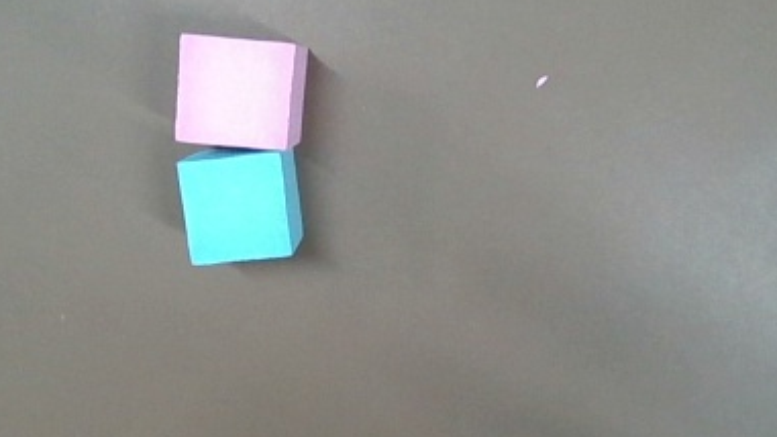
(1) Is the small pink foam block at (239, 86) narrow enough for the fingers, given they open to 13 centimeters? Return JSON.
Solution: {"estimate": true}
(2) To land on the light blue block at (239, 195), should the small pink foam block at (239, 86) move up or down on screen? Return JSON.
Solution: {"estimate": "down"}
